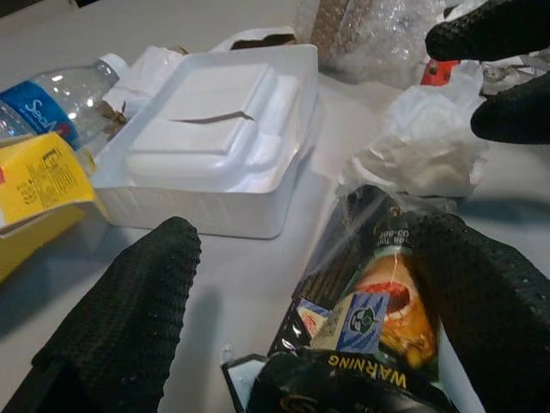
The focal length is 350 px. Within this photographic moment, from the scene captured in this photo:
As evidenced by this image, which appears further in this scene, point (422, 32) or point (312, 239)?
point (422, 32)

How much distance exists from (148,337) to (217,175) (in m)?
0.099

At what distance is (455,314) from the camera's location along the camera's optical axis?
0.264ft

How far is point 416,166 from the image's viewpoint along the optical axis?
147 millimetres

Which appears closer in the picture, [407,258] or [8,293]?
[407,258]

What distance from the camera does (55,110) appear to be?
214mm

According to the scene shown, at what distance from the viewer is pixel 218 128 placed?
0.171m

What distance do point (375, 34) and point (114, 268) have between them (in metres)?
0.220

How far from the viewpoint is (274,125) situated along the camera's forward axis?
0.604 feet

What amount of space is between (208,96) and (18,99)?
0.115 metres

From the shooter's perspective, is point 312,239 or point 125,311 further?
point 312,239

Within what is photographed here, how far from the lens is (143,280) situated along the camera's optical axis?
2.66 inches

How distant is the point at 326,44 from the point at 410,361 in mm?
226

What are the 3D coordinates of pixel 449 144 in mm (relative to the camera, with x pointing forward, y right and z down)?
(146, 71, -25)

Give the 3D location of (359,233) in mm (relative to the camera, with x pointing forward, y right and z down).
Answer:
(131, 30, 10)

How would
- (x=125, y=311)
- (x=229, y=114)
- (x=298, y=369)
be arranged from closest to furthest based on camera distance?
(x=125, y=311), (x=298, y=369), (x=229, y=114)

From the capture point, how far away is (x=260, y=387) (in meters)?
0.093

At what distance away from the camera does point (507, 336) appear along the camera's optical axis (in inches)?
2.48

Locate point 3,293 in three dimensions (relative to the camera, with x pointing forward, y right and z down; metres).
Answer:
(0.163, -0.129, 0.041)

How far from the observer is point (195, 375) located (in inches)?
4.89

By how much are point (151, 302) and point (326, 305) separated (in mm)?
70

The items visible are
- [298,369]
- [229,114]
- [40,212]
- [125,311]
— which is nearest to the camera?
[125,311]
